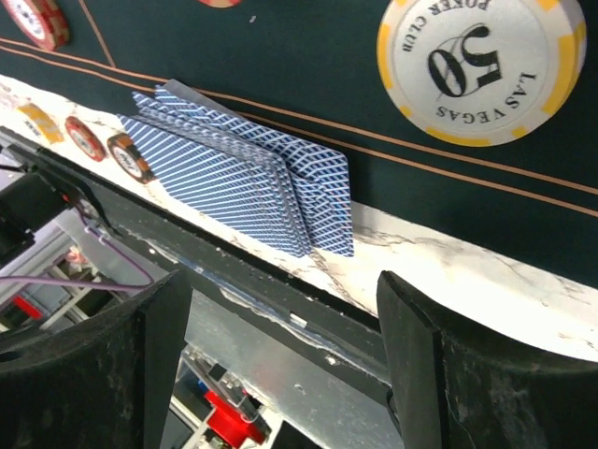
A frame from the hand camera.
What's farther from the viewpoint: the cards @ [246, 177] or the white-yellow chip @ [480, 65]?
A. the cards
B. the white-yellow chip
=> A.
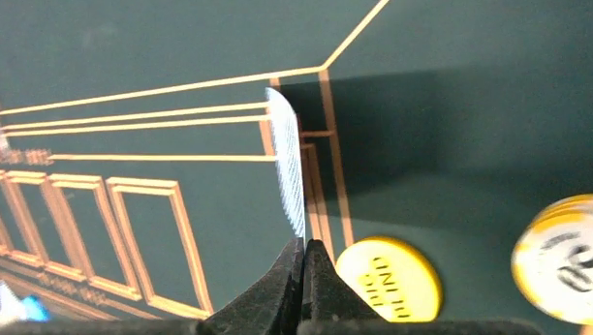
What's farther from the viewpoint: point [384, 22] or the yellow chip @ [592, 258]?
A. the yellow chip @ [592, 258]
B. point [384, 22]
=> B.
